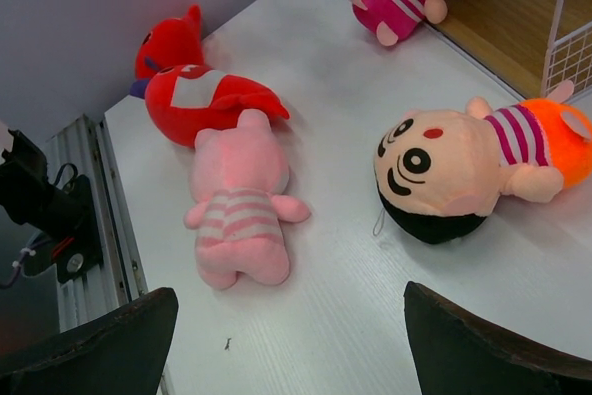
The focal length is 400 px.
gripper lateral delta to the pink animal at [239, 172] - 0.058 m left
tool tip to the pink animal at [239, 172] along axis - 0.234 m
